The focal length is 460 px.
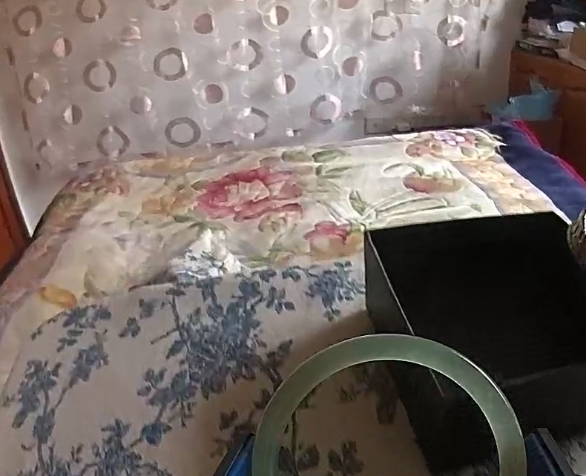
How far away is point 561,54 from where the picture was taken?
1.676m

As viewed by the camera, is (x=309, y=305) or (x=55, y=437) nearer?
(x=55, y=437)

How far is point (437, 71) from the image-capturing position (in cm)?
200.1

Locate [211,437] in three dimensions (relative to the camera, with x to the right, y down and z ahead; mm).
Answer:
(-45, 99, 216)

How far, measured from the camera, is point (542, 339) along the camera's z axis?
23.8 centimetres

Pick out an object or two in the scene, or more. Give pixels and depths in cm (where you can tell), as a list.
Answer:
- pale green translucent jade bangle (389,466)
- open black rectangular box (469,253): 26.4 cm
- blue-and-white floral bedspread (113,379): 26.0 cm

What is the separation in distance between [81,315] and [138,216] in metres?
0.836

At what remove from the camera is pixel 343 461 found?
19.3 cm

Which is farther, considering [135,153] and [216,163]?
[135,153]

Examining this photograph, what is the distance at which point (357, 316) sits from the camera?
0.923 feet

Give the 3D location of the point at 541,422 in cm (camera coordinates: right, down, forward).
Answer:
(10.8, 8.0, 16.6)

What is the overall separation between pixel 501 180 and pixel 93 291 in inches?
39.70

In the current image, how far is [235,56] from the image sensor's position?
1909 millimetres

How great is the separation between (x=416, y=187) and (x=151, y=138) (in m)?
1.383

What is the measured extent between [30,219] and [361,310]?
2270 mm

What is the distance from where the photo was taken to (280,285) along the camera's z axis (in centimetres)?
31.5

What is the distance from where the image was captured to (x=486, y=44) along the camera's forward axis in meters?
1.960

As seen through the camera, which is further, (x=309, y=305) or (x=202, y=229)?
(x=202, y=229)
